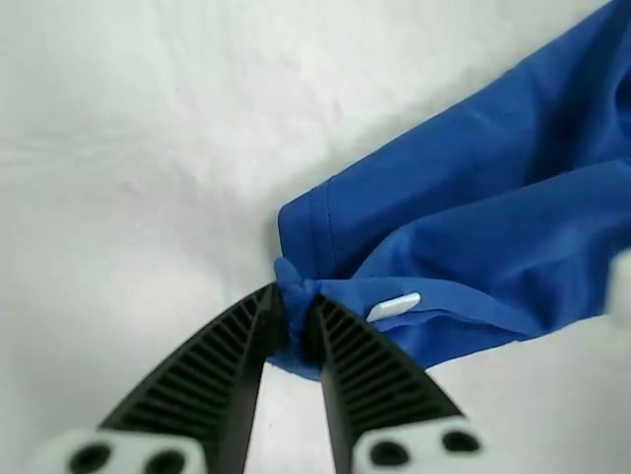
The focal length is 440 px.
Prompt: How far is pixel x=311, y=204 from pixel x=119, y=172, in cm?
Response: 8.2 cm

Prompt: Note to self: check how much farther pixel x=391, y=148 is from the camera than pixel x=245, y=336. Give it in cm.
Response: 5.8 cm

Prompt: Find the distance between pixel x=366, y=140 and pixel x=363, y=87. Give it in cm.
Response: 2.0 cm

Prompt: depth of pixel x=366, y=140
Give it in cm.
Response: 17.4 cm

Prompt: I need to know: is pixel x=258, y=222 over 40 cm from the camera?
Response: No

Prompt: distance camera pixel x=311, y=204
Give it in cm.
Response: 17.0 cm

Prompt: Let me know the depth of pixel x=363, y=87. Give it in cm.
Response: 17.1 cm

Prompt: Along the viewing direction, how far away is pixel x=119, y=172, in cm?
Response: 18.5 cm

